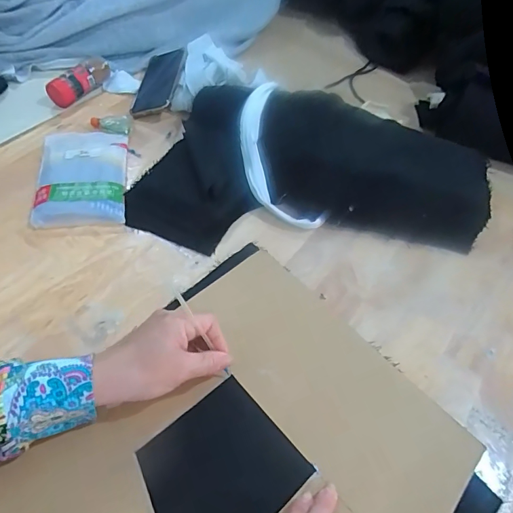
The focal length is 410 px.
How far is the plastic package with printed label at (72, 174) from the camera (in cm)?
56.0
